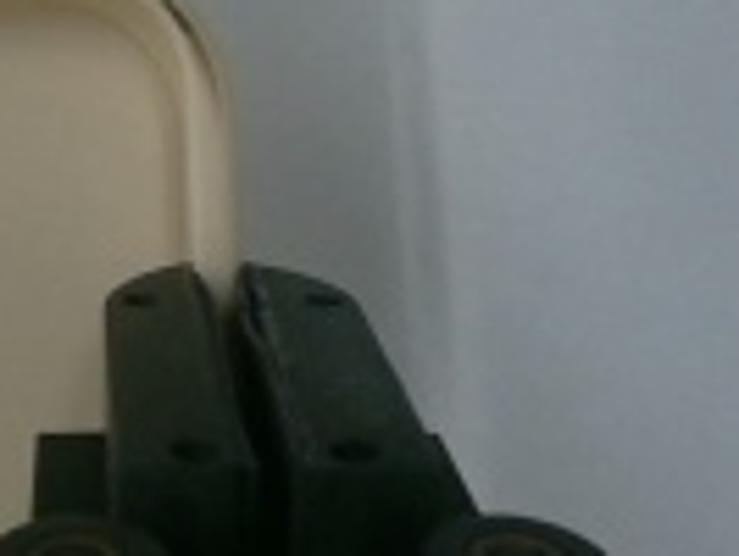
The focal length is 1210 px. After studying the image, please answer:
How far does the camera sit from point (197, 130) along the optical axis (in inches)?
4.14

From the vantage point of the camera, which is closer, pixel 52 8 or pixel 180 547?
pixel 180 547

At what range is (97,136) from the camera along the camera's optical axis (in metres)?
0.11

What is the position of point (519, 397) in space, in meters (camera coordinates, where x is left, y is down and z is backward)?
(-0.016, 0.014, -0.144)

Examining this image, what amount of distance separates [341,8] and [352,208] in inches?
0.94

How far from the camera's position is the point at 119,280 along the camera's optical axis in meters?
0.11

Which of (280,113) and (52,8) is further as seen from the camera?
(280,113)

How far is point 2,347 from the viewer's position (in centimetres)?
11.1

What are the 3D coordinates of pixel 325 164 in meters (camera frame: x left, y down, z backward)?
(0.006, -0.014, -0.146)

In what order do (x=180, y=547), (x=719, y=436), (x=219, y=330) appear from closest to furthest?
(x=180, y=547), (x=219, y=330), (x=719, y=436)

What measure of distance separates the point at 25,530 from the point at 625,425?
8.7cm

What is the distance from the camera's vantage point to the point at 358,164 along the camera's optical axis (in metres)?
0.15

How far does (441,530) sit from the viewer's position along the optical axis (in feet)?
0.24

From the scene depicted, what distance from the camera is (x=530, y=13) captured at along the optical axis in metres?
0.14

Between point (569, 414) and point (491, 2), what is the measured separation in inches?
1.88

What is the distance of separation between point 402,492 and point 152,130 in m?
0.05

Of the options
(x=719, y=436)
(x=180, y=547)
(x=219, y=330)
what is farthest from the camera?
(x=719, y=436)

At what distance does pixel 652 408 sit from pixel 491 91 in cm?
4.0

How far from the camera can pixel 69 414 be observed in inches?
4.42

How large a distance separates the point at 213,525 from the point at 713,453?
8.1 centimetres

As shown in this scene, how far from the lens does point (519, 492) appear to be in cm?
14.3

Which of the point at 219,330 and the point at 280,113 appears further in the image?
the point at 280,113

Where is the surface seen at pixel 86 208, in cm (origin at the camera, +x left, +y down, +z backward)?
(2.7, -0.7, -11.1)
